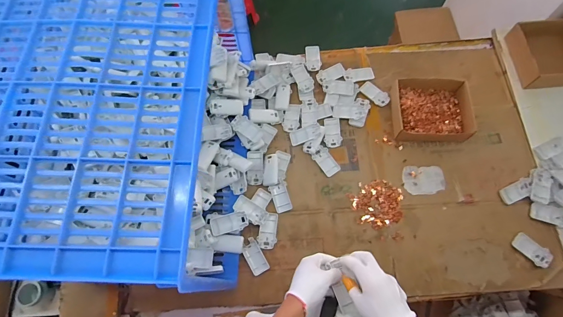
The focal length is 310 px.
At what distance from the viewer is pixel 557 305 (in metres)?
0.86

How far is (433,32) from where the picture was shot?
143.4 centimetres

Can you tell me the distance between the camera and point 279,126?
903 mm

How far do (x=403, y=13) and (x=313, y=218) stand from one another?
1.11 meters

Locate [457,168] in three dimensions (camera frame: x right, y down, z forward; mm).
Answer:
(490, 28, 846)

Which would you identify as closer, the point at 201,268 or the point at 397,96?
the point at 201,268

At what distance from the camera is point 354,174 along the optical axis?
2.810 ft

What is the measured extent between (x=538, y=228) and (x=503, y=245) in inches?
3.96

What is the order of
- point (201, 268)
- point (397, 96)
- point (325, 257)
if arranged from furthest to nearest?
point (397, 96) → point (201, 268) → point (325, 257)

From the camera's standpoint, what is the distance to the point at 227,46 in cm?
84.4

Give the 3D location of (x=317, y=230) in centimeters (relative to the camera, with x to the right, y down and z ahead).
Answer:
(9.5, 19.1, 80.2)

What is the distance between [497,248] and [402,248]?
0.23 m

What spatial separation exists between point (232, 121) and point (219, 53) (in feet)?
0.58

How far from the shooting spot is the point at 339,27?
1762mm

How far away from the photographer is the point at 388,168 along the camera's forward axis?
0.86m

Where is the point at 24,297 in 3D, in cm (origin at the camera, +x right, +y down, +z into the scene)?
(-61.3, 33.1, 73.4)

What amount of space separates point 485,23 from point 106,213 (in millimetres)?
1564

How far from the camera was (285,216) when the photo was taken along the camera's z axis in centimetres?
81.9

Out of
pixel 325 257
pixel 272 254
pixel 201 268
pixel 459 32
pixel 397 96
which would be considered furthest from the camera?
pixel 459 32

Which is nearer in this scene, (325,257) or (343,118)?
(325,257)

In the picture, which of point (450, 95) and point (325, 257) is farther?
point (450, 95)

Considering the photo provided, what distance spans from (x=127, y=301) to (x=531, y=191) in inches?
41.92

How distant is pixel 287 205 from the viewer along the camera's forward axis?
823mm
